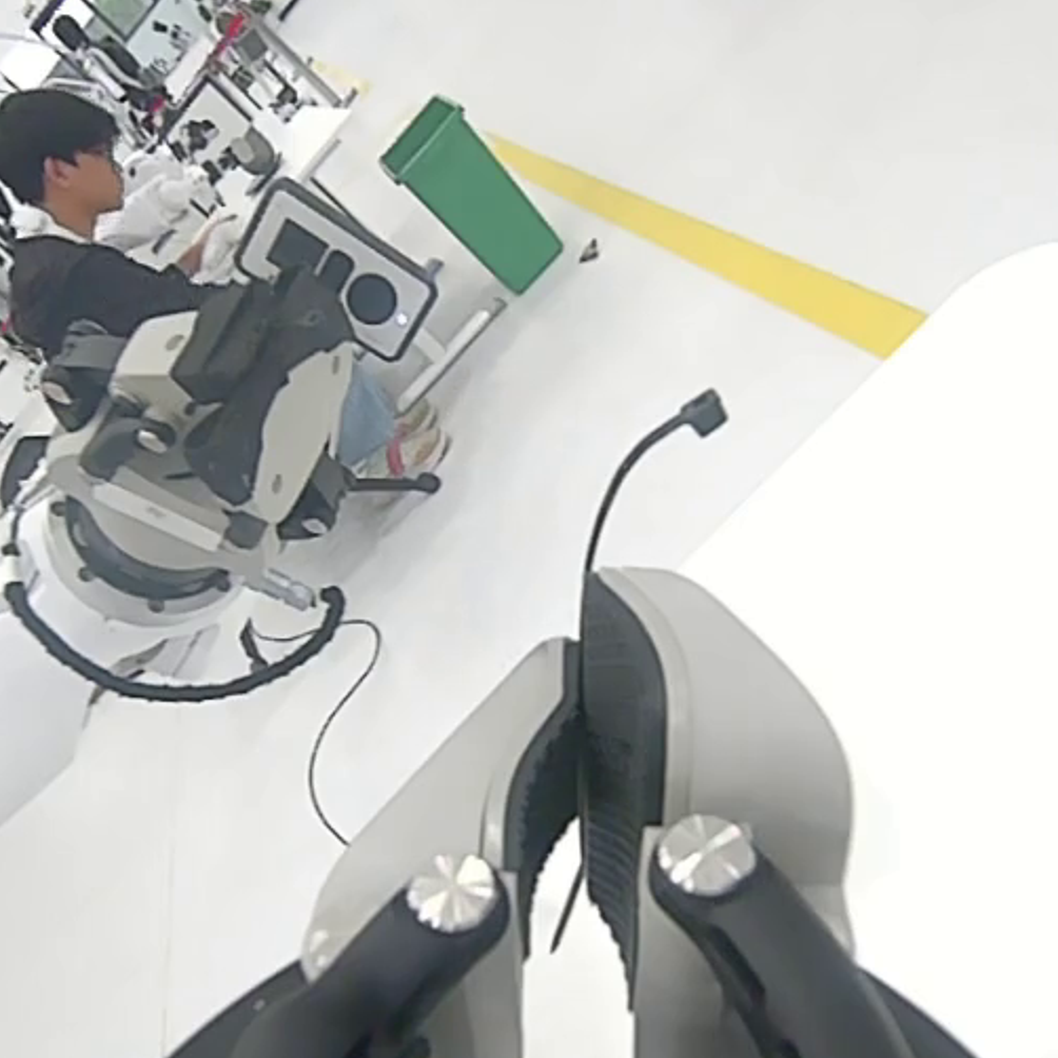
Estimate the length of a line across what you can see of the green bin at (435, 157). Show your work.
Actual span ≈ 48.5 cm
Opposite edges: (409, 126), (548, 262)
Span in pixels = sqrt((548 - 409)^2 + (262 - 126)^2) = 194 px
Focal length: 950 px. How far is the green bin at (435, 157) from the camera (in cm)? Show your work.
Depth = focal length * actual span / span in pixels = 950 * 48.5 / 194 = 237.5 cm
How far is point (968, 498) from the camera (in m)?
0.440
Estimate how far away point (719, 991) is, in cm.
8.2
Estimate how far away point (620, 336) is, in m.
2.175
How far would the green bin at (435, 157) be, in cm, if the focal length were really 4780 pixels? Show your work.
Depth = focal length * actual span / span in pixels = 4780 * 48.5 / 194 = 1195.0 cm
